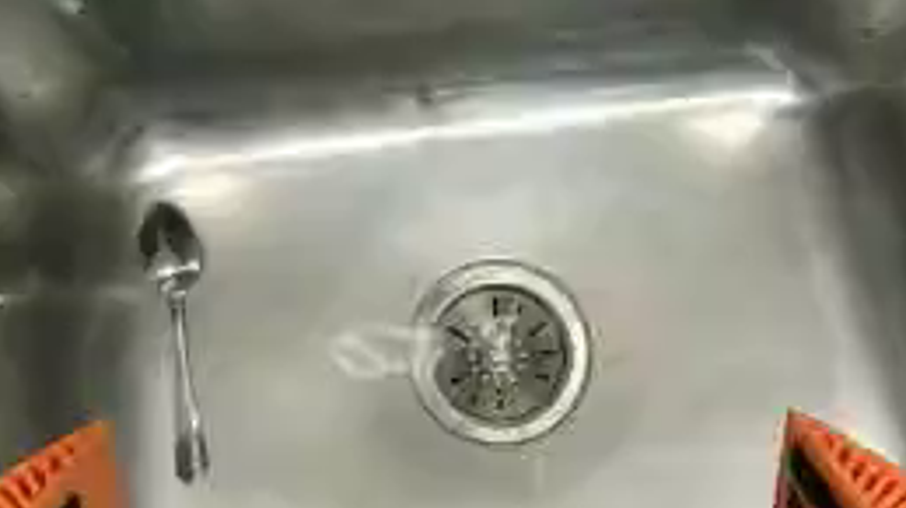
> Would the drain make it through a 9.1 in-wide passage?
Yes.
